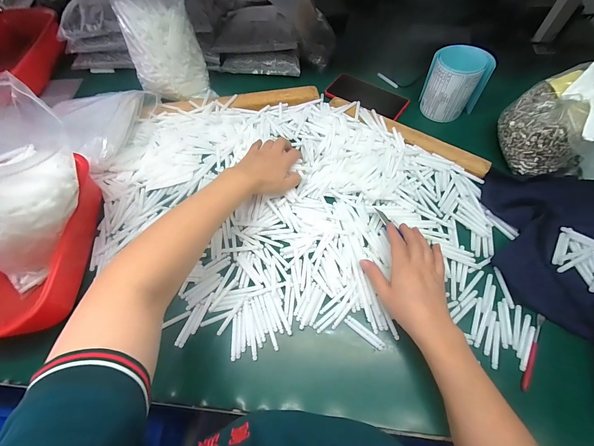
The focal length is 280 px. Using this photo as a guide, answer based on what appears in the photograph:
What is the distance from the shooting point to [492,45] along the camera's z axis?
0.618 metres

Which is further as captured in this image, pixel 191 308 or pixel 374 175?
pixel 374 175

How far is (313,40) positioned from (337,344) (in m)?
0.614

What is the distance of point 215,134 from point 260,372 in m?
0.424

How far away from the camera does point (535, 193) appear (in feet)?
1.374

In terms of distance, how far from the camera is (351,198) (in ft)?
1.512

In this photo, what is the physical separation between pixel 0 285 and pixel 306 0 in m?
0.746

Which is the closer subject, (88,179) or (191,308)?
(191,308)

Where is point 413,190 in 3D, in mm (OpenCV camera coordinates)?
(199, -55, 466)

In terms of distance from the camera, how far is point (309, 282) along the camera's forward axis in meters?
0.402

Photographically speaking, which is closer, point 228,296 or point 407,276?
point 407,276

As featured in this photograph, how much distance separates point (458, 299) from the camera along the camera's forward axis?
0.382 meters

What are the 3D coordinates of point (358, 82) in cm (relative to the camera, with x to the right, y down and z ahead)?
(12.9, -29.5, 57.8)

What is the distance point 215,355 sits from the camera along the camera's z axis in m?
0.364

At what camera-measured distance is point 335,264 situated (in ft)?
1.345

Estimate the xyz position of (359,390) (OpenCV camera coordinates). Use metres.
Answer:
(0.078, 0.208, 0.343)

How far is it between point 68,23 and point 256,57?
1.358ft

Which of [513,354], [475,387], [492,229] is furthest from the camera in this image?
[492,229]

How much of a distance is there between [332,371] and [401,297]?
0.427 feet

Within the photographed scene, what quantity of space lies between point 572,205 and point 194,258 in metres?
0.550

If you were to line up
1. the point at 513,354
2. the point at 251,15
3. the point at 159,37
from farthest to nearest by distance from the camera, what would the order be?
the point at 251,15
the point at 159,37
the point at 513,354

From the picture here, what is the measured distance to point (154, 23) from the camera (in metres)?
0.465

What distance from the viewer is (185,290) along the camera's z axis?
41.1cm
